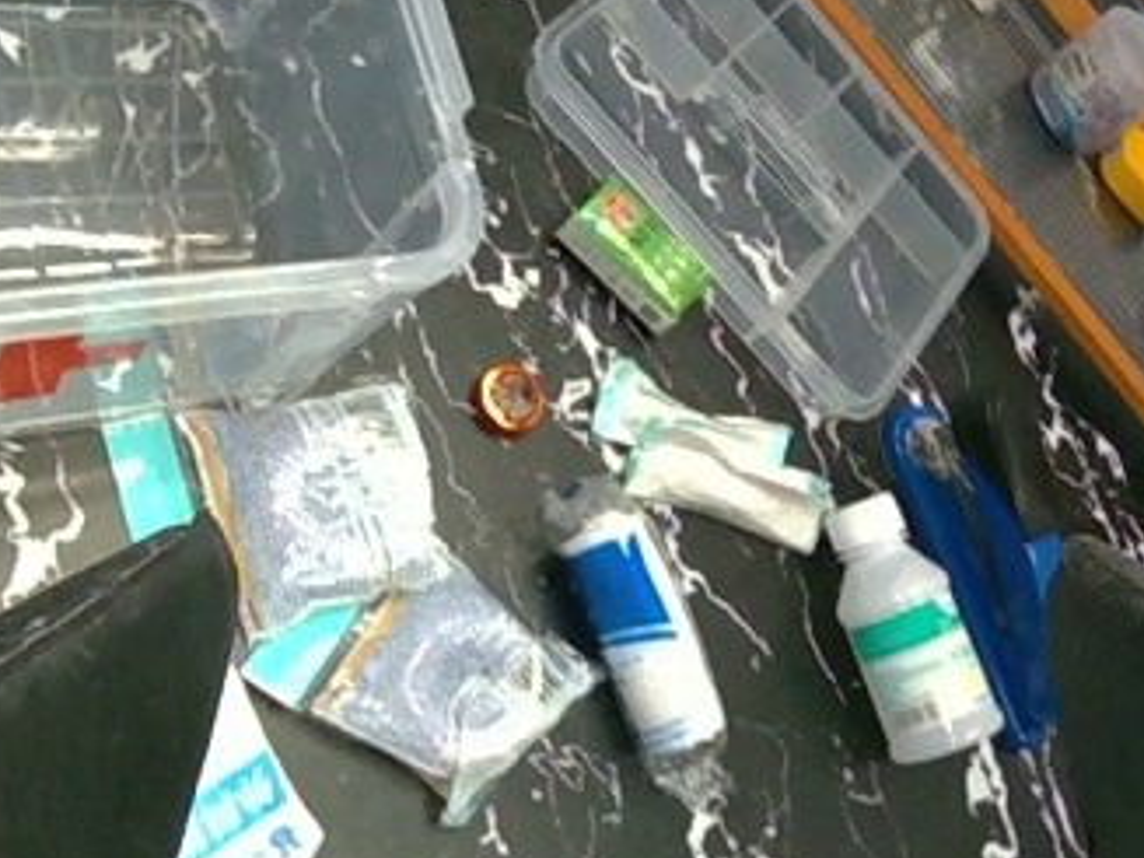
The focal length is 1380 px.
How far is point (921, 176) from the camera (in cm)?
63.9
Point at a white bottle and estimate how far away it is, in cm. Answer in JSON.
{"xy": [900, 618], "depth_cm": 51.7}
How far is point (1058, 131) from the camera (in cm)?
73.8
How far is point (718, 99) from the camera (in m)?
0.606
